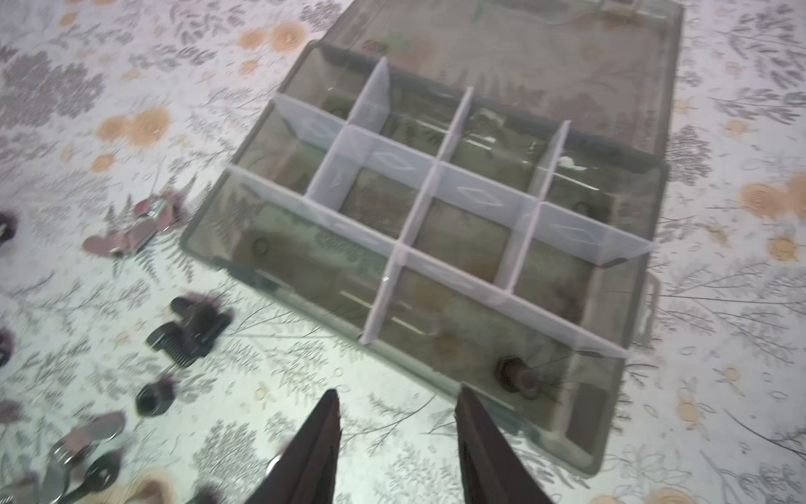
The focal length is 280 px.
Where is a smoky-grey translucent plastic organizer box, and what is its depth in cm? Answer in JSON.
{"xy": [451, 226], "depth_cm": 24.3}
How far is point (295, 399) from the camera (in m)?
0.216
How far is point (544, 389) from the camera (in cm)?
20.5
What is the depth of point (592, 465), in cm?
15.4
